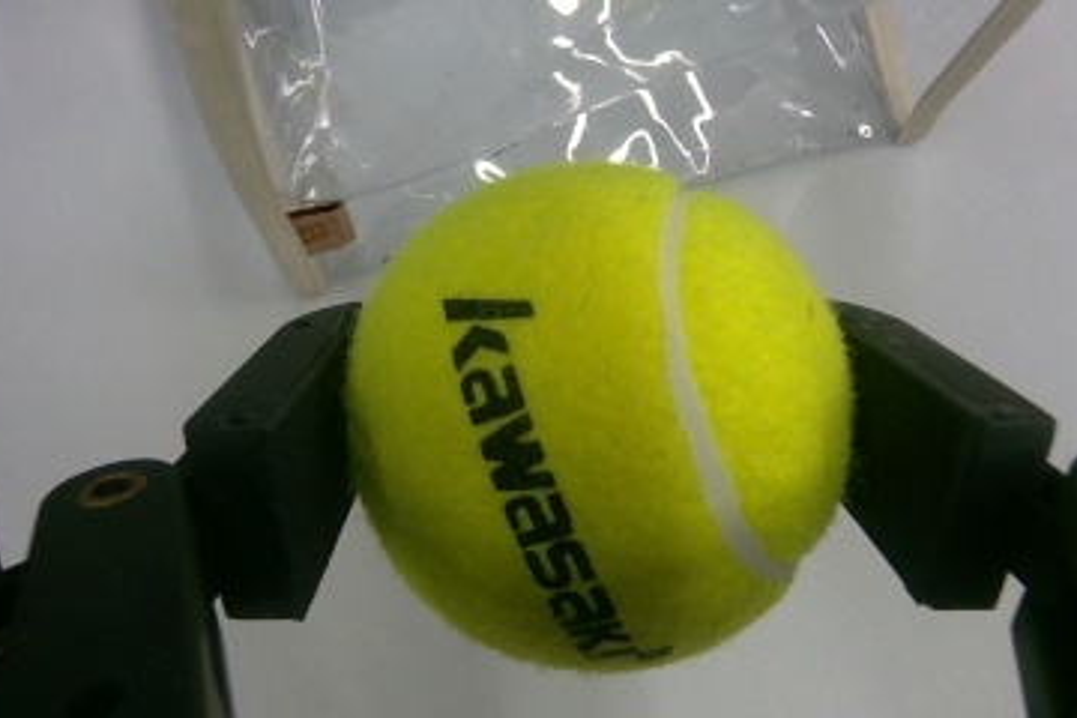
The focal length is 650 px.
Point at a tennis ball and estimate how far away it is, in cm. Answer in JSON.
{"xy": [599, 372], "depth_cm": 6.8}
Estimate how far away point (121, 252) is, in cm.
25.3
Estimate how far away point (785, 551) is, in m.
0.07
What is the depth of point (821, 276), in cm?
25.1
